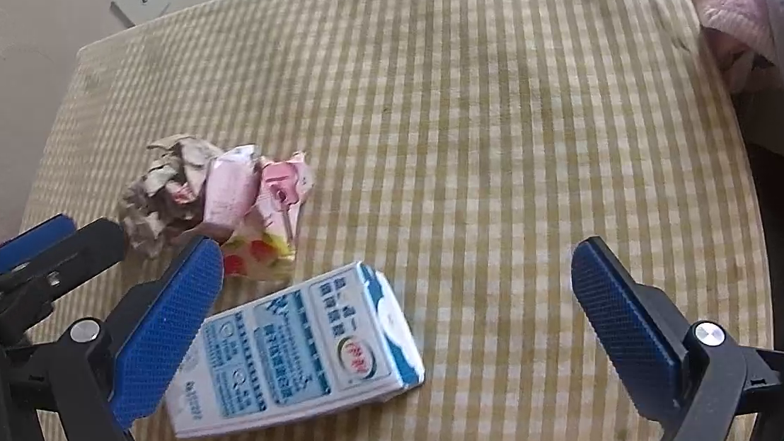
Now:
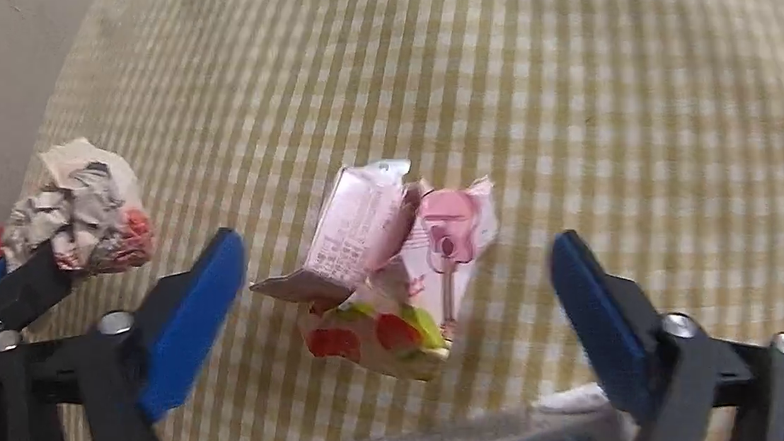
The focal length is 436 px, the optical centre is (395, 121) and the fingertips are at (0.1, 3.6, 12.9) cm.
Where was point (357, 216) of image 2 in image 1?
[227, 184]
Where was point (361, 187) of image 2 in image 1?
[227, 166]
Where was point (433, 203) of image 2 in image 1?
[269, 171]
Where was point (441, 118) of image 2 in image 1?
[295, 119]
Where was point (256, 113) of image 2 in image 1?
[191, 130]
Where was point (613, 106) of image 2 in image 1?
[404, 99]
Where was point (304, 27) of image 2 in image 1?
[222, 72]
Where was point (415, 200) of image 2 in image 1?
[259, 170]
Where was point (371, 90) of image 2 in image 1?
[258, 107]
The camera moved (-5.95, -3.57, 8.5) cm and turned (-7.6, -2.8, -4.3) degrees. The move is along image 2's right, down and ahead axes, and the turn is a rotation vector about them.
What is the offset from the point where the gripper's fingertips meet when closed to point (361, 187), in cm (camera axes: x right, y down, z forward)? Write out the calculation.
Match in image 1: (227, 166)
Lens distortion: too large to triangulate
Estimated depth ≈ 11.4 cm
Right of the camera = (x - centre x) · depth / focal length = (361 - 395) · 11.4 / 436 = -0.9 cm
Down from the camera = (y - centre y) · depth / focal length = (187 - 121) · 11.4 / 436 = 1.7 cm
From the fingertips = (right, down, depth) - fingertips = (-0.9, 1.7, 11.4) - (0.1, 3.6, 12.9) = (-1.0, -1.9, -1.5) cm
Between the fingers? no
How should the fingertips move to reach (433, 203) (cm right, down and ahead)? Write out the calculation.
Match in image 1: (269, 171)
Lens distortion: small
Corrected for the turn = (269, 171) rotated by (7.6, 2.8, 4.3) degrees = (291, 104)
Parallax in x = 291 - 433 = -142 px
Pixels from centre = 291 - 395 = -104 px
Depth = (focal length · move right - pixels from centre · move ahead) / parallax = (436 · (-5.95) - (-104) · 8.5) / (-142) = (-2594.2 - (-884)) / (-142) = -1710.2 / (-142) = 12.0 cm
Right of the camera = (x - centre x) · depth / focal length = (433 - 395) · 12.0 / 436 = 1.0 cm
Down from the camera = (y - centre y) · depth / focal length = (203 - 121) · 12.0 / 436 = 2.3 cm
From the fingertips = (right, down, depth) - fingertips = (1.0, 2.3, 12.0) - (0.1, 3.6, 12.9) = (0.9, -1.3, -0.9) cm
Between the fingers? maybe
